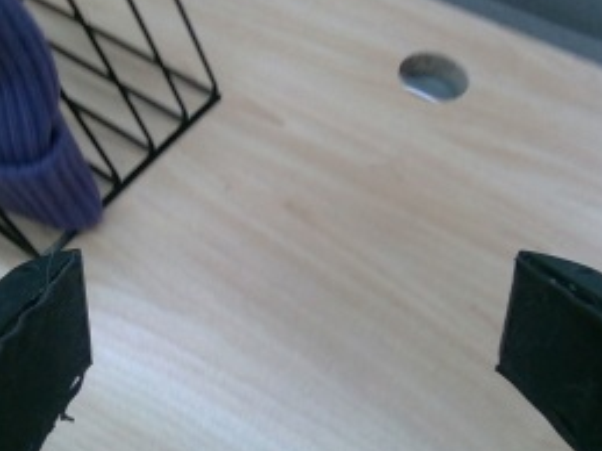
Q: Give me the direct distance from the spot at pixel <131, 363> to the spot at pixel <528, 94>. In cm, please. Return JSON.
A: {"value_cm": 31.7}
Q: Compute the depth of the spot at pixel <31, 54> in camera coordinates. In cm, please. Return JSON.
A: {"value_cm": 19.6}
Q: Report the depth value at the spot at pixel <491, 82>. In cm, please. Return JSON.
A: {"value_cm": 37.4}
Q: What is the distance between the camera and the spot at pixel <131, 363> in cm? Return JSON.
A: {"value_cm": 23.6}
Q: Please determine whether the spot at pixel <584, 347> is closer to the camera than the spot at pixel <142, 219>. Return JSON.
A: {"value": true}
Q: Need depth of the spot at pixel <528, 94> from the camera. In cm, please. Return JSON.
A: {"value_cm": 37.1}
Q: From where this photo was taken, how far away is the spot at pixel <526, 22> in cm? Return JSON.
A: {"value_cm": 140.8}
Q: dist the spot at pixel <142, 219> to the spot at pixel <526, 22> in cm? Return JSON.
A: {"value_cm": 141.9}
